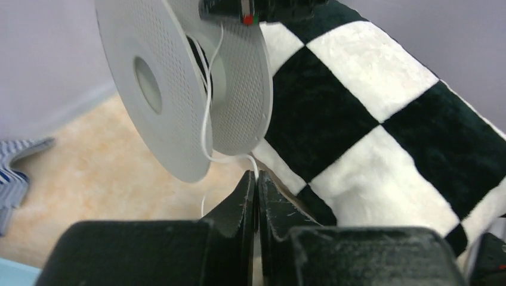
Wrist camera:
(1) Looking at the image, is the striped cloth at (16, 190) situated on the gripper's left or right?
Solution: left
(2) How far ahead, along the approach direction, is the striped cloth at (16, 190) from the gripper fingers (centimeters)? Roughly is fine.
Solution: 11
